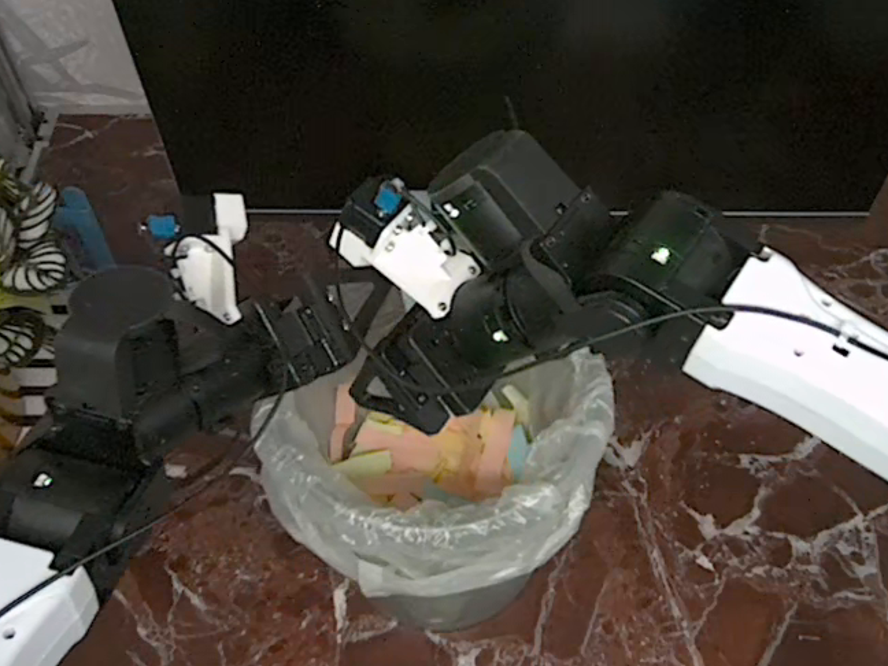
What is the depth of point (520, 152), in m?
0.54
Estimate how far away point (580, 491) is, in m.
0.70
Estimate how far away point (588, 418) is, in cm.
67.8
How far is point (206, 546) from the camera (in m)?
0.89
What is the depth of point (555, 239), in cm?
53.7
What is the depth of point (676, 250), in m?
0.51
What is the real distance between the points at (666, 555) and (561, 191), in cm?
48.5
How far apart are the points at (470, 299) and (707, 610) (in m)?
0.44
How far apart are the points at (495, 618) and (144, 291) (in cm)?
46.3
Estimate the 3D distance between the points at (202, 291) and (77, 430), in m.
0.13
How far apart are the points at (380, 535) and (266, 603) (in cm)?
29.9
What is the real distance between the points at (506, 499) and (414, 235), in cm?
17.7
